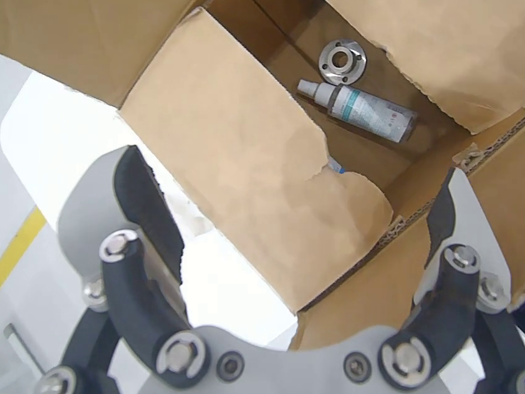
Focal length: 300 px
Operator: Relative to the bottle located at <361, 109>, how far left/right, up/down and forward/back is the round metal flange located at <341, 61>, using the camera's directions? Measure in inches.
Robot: 0.6 left, then 2.6 up, then 1.4 forward
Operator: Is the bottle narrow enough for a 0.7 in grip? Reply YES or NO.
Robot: NO
